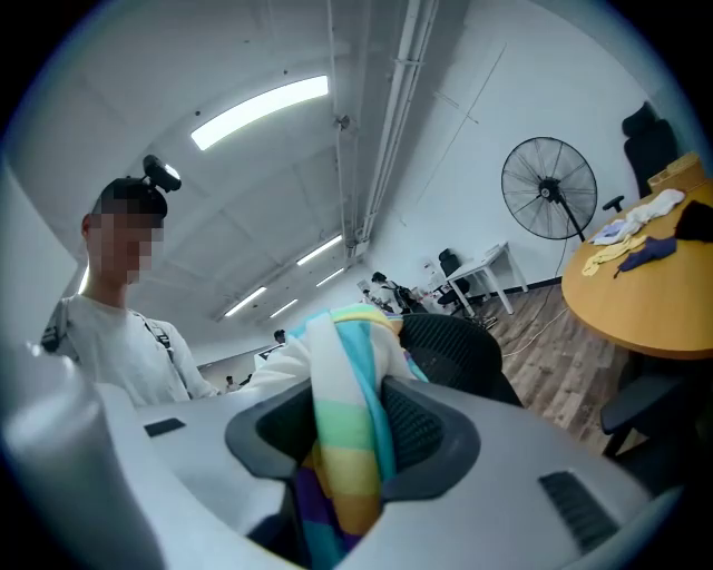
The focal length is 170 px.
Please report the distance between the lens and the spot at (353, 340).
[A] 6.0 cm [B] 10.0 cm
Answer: B
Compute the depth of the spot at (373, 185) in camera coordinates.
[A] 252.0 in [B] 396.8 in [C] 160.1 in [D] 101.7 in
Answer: D
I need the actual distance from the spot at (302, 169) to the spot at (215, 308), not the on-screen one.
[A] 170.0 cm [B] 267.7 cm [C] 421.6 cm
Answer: C
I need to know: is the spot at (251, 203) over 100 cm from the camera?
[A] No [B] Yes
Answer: B
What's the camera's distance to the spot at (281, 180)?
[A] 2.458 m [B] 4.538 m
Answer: A
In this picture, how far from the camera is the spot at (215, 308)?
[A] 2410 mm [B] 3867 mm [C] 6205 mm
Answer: B
